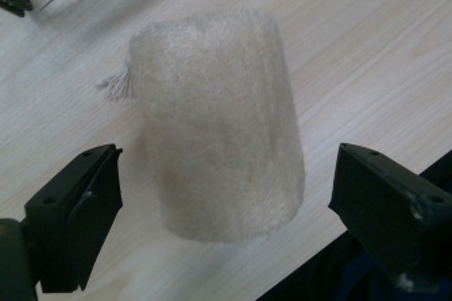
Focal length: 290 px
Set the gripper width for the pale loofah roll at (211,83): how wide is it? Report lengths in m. Maybe 0.06 m.
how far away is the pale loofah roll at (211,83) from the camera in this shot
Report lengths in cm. 9 cm.
